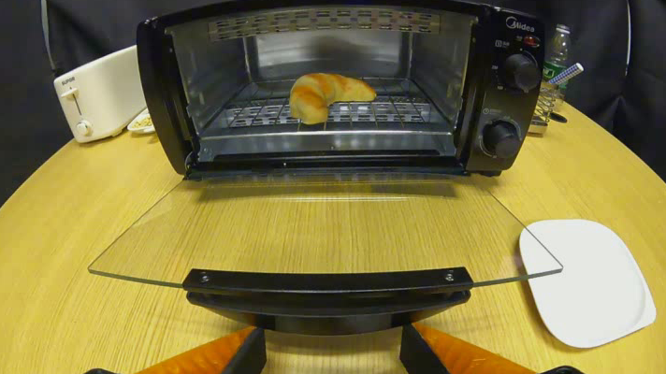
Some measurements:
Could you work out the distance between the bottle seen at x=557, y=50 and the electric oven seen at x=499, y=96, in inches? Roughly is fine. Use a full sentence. The real-world distance between the bottle seen at x=557, y=50 and the electric oven seen at x=499, y=96 is approximately 15 inches.
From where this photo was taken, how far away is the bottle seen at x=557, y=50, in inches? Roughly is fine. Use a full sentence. By my estimate, the bottle seen at x=557, y=50 is 15 inches from the camera.
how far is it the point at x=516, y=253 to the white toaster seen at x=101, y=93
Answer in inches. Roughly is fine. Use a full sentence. The point at x=516, y=253 and the white toaster seen at x=101, y=93 sit about 23 inches from each other.
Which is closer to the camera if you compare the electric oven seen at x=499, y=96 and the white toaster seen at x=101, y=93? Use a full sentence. Of the electric oven seen at x=499, y=96 and the white toaster seen at x=101, y=93, the camera is closer to the electric oven.
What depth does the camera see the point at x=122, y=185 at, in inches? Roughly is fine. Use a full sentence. From where the picture was taken, the point at x=122, y=185 is about 11 inches away.
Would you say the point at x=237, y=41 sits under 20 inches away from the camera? Yes
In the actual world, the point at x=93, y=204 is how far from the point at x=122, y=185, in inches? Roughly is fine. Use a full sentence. The distance of the point at x=93, y=204 from the point at x=122, y=185 is about 2 inches.
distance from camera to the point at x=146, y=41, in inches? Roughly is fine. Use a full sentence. Relative to the camera, the point at x=146, y=41 sits at a depth of 7 inches.
